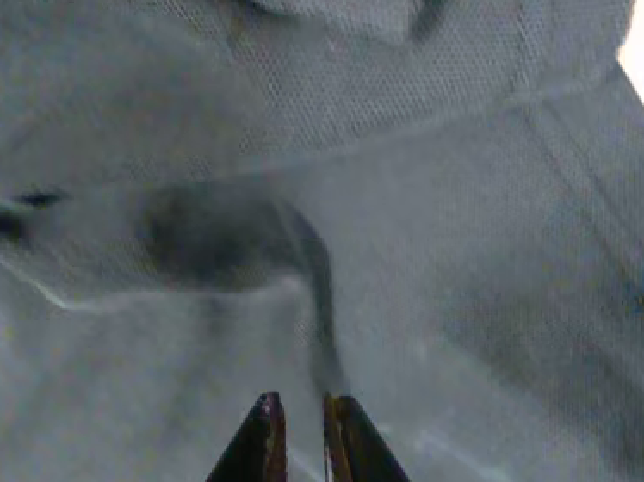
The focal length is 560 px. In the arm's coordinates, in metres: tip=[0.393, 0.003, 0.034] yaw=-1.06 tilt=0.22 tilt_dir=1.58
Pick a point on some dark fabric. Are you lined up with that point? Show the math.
Dark fabric: pixel (171, 190)
Spot straight below the gripper: (349, 308)
Gap right in the image ≈ -0.044 m
Gap up in the image ≈ 0.027 m
Image right, in the arm's axes = (cos(yaw), sin(yaw)) = (cos(-1.06), sin(-1.06)) = (0.489, -0.872)
Image up, in the arm's axes = (-sin(yaw), cos(yaw)) = (0.872, 0.489)
Move = gap right × image right + gap up × image up = -0.044 × (0.489, -0.872) + 0.027 × (0.872, 0.489) = (0.002, 0.052) m
New position = tip + move = (0.393, 0.003) + (0.002, 0.052) = (0.395, 0.055) m
Length of the move = √(0.002² + 0.052²) = 0.052 m
Lined up (within 0.02 m)? 0.052 ≥ 0.02, so no
